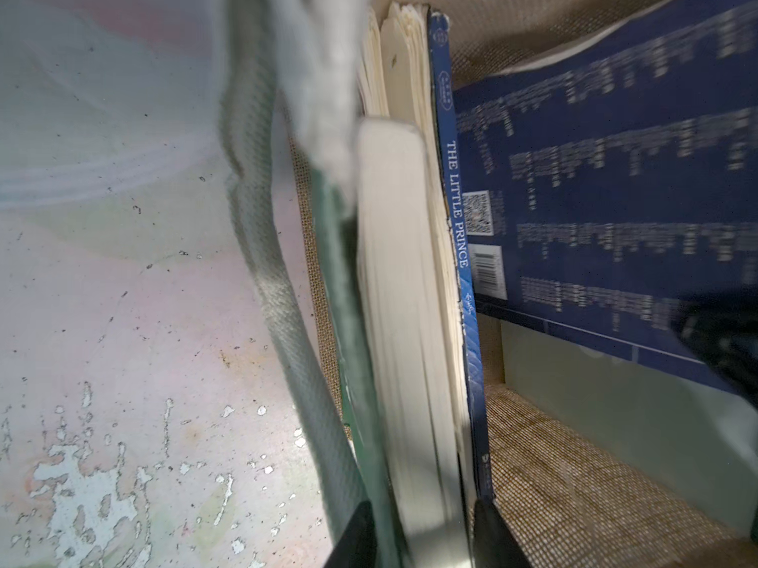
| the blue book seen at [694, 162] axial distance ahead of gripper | 4.0 centimetres |
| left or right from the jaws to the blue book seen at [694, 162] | Right |
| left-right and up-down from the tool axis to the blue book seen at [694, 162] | 7.5 centimetres to the right, then 7.9 centimetres up |
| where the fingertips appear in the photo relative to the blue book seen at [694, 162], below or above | Below |
